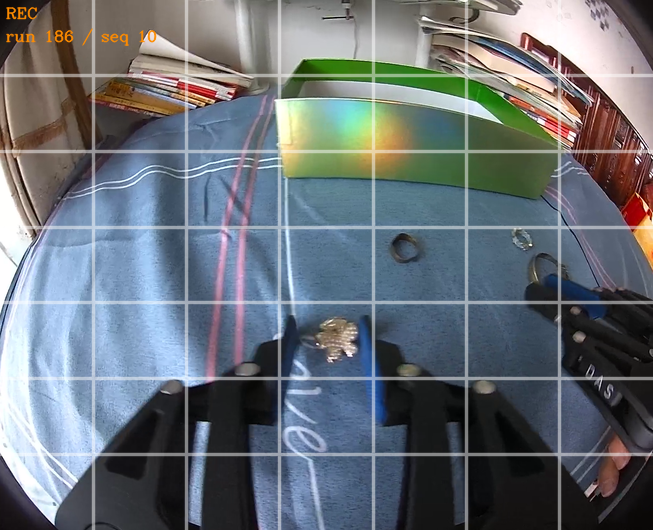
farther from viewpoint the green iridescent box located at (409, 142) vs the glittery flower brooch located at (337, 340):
the green iridescent box
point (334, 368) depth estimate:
11.9 cm
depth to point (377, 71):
27.1 cm
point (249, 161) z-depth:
22.5 cm
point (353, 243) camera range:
16.6 cm
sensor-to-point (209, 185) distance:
20.6 cm
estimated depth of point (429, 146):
17.3 cm
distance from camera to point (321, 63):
26.4 cm
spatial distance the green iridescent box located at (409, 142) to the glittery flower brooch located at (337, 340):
15.3 cm
